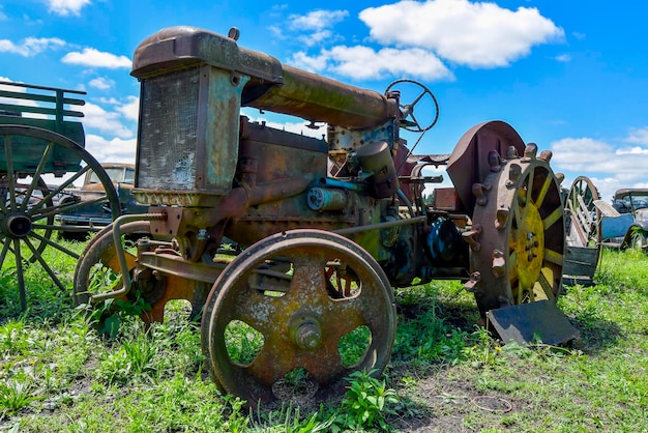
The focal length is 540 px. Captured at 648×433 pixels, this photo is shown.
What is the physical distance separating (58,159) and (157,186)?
2.92 meters

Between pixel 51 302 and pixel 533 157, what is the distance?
14.8 ft

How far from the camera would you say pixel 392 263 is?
480 cm

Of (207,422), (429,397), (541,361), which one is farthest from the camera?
(541,361)

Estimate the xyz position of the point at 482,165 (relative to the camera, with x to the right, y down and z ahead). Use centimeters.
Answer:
(143, -46, 483)

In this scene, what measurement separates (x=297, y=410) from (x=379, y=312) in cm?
76

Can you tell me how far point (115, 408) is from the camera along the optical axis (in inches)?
109

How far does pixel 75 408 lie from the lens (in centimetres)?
278

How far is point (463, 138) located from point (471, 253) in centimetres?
108

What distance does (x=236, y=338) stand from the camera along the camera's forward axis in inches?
156

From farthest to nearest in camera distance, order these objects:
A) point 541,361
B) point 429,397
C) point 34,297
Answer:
1. point 34,297
2. point 541,361
3. point 429,397

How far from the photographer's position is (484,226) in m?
4.35

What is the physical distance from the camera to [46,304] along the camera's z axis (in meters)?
4.86

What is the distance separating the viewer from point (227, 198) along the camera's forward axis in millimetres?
3404

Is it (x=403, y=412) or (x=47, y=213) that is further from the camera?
(x=47, y=213)

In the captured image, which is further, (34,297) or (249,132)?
(34,297)

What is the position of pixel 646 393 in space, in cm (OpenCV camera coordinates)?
(195, 107, 325)

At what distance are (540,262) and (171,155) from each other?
3499mm

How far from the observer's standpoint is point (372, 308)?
313 cm

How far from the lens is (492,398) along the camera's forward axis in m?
3.15

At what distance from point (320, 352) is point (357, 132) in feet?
8.07

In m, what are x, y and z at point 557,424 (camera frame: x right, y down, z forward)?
(1.23, 1.09, 2.82)

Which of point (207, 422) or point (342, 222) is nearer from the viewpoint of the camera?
point (207, 422)
